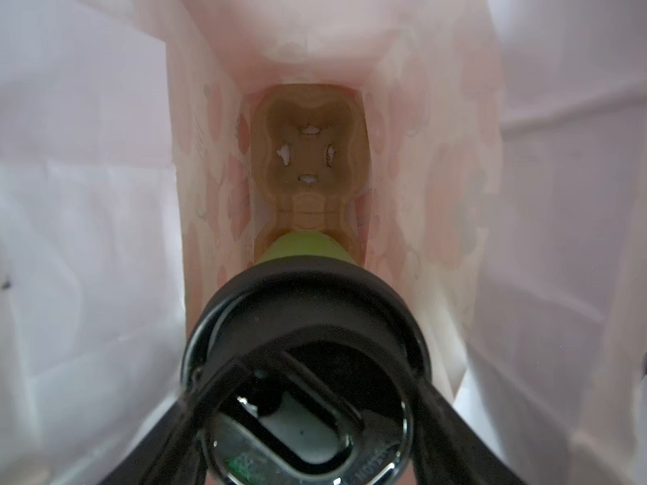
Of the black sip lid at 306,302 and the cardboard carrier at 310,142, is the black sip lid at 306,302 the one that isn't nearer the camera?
no
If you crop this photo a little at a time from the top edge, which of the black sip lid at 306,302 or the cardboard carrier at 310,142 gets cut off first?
the cardboard carrier
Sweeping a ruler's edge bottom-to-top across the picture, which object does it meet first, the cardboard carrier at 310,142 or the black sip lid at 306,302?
the black sip lid
